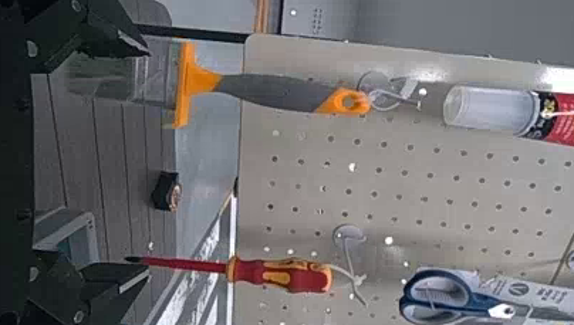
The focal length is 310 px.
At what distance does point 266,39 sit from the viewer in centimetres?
30.4

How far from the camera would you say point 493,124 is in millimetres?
224

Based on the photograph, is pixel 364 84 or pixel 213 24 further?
pixel 213 24

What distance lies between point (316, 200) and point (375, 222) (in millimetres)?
75

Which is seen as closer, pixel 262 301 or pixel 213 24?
pixel 262 301

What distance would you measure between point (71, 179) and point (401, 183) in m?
0.486

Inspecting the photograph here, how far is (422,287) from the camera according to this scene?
28.8 cm

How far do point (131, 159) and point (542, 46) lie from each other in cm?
262.3

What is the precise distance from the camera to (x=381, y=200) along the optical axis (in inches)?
13.73

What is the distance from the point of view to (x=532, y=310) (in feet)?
0.934

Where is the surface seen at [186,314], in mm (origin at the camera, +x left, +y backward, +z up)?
(939, -2881, -1433)

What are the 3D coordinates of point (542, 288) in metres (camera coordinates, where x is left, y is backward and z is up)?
(-0.233, -0.273, -0.116)

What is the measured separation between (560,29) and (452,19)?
27.94 inches

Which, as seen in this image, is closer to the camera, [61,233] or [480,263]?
[61,233]

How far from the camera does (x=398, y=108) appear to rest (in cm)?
31.7

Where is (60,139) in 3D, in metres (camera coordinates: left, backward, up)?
(0.333, -0.457, 0.034)

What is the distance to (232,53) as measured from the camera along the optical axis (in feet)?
4.839

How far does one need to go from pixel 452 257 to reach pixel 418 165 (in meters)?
0.131

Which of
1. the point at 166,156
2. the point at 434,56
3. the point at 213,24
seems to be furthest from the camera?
the point at 213,24

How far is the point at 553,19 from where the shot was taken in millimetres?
2008

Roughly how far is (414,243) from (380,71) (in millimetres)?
206

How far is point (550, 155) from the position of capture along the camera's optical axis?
1.059 feet

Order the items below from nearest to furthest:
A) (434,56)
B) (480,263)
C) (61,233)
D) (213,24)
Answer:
1. (61,233)
2. (434,56)
3. (480,263)
4. (213,24)
